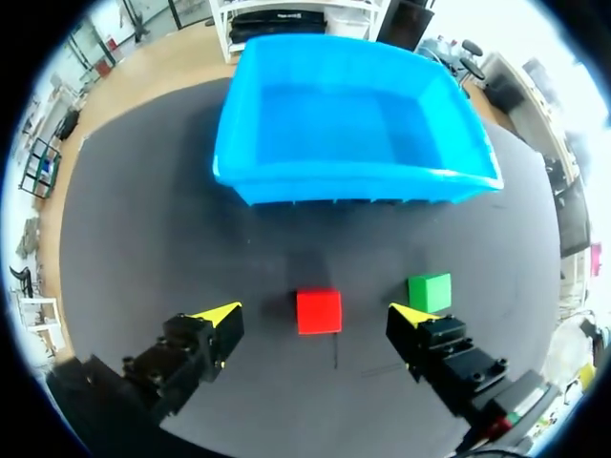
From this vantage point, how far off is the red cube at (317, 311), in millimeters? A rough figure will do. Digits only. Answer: 130
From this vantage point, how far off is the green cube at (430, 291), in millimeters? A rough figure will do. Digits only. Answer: 138
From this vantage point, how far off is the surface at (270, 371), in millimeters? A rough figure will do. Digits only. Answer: 143
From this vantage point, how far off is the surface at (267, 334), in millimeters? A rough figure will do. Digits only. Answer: 150
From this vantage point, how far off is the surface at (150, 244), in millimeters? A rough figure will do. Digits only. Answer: 151
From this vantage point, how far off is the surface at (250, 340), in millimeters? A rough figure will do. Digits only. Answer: 147
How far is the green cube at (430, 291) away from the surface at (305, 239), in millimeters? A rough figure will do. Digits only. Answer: 112
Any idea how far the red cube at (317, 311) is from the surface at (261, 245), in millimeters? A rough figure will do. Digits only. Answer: 71
